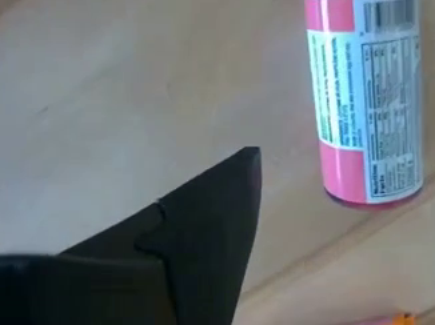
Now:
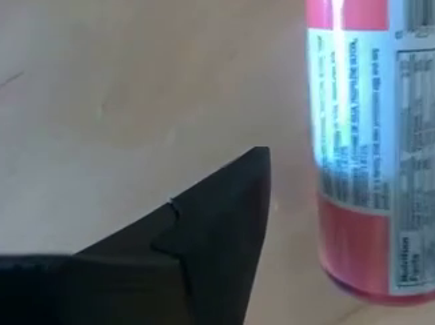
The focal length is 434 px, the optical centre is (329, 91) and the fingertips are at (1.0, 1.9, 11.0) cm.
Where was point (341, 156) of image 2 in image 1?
[330, 113]
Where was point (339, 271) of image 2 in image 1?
[334, 184]
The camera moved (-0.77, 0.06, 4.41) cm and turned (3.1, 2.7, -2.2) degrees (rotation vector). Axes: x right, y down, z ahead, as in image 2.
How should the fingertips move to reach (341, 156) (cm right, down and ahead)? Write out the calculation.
In image 1: (330, 113)
Lens distortion: small
Corrected for the turn = (330, 113) rotated by (-3.1, -2.7, 2.2) degrees = (308, 136)
Disparity in x = 308 - 341 = -33 px
Pixels from centre = 308 - 329 = -21 px
Depth = (focal length * move right - pixels from centre * move ahead) / disparity = (434 * (-0.77) - (-21) * 4.41) / (-33) = (-334.18 - (-92.61)) / (-33) = -241.57 / (-33) = 7.3 cm
Right of the camera = (x - centre x) * depth / focal length = (341 - 329) * 7.3 / 434 = 0.2 cm
Down from the camera = (y - centre y) * depth / focal length = (156 - 91) * 7.3 / 434 = 1.1 cm
Offset = (right, down, depth) - fingertips = (0.2, 1.1, 7.3) - (1.0, 1.9, 11.0) = (-0.8, -0.8, -3.7) cm
If I closed now, would that point be between the fingertips? no
